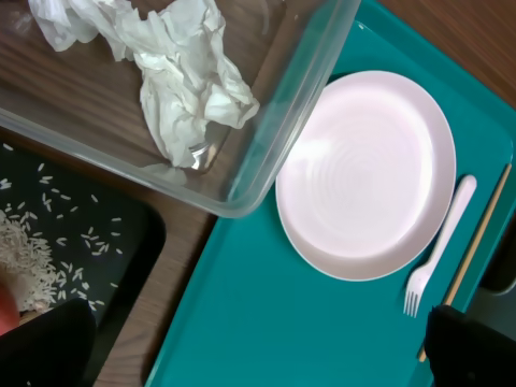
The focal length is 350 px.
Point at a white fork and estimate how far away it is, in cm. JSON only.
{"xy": [421, 275], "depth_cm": 36.4}
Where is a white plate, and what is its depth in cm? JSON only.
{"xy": [366, 178], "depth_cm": 32.7}
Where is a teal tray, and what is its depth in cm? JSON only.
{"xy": [277, 326], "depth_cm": 32.8}
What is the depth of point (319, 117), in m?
0.30
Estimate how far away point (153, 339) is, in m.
0.29
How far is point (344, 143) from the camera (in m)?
0.31
